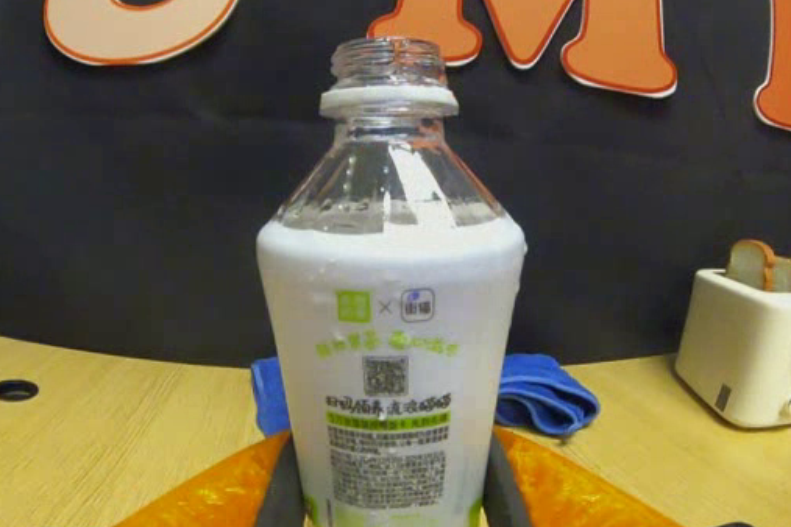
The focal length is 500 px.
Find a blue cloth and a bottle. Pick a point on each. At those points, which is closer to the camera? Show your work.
Blue cloth: at (545, 399), depth ≈ 38.2 cm
Bottle: at (392, 244), depth ≈ 8.4 cm
Comparison: 8.4 < 38.2
Answer: bottle
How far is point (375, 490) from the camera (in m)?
0.094
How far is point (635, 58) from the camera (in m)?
0.465
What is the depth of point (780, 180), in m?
0.506
